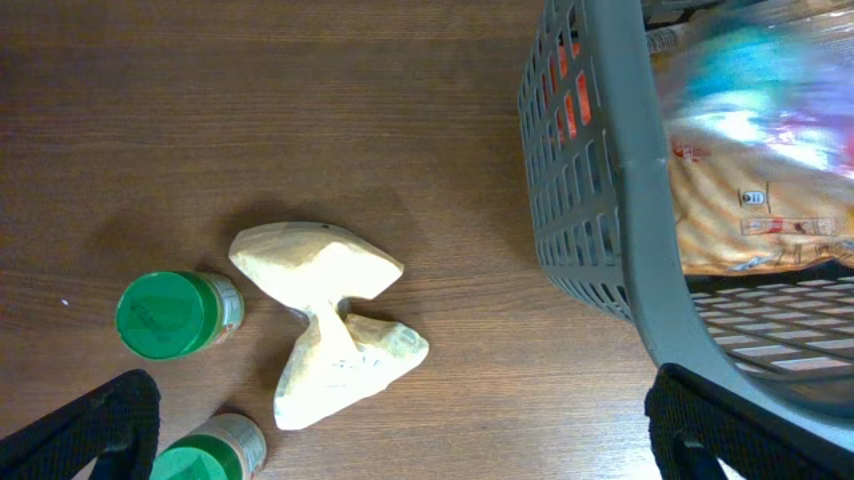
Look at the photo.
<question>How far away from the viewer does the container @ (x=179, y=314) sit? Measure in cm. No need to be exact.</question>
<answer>32</answer>
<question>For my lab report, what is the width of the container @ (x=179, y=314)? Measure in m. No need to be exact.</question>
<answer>0.06</answer>
